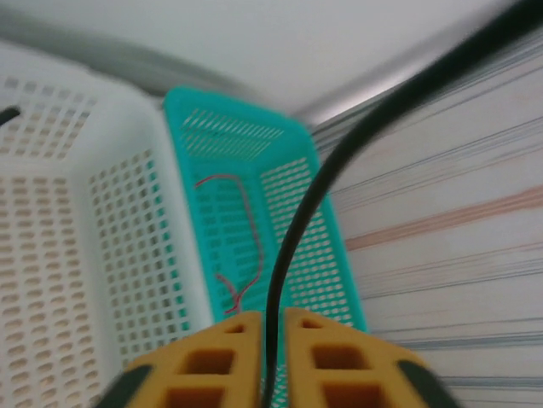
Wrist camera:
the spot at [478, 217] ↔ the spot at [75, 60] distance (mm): 665
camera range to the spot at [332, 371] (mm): 61
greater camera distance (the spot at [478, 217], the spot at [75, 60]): spot at [478, 217]
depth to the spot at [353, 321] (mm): 461
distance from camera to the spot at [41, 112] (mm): 248
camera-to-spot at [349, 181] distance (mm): 722
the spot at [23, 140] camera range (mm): 262
